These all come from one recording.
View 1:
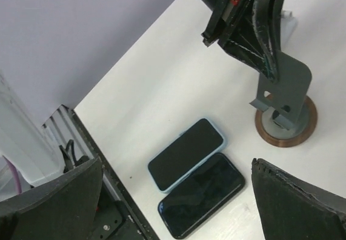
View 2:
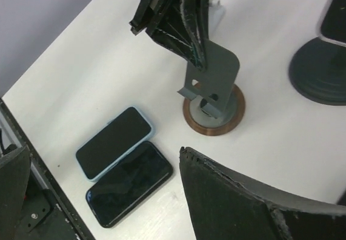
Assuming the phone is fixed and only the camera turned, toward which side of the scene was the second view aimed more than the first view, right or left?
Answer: Right
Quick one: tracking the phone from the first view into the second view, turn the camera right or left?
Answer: Left
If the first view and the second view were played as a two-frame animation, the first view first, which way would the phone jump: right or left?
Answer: Left
